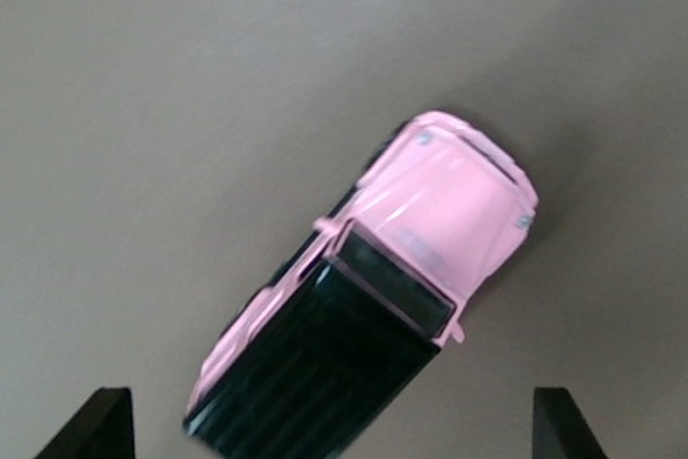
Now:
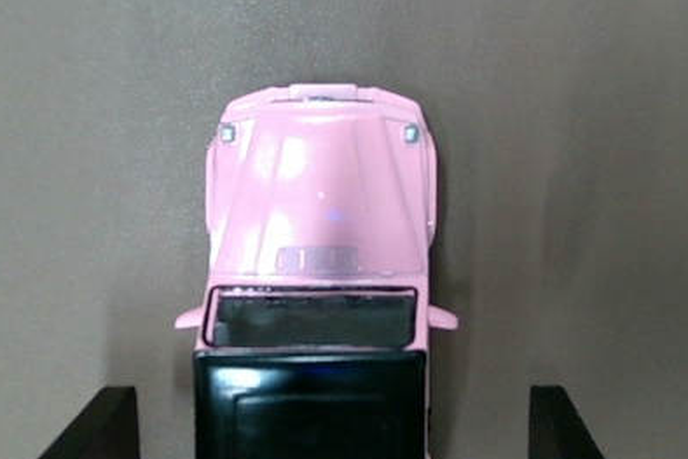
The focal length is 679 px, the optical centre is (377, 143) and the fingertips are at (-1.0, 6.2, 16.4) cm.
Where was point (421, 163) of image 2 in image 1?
[513, 240]
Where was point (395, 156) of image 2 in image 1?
[504, 225]
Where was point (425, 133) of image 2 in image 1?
[527, 226]
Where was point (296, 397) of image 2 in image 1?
[357, 317]
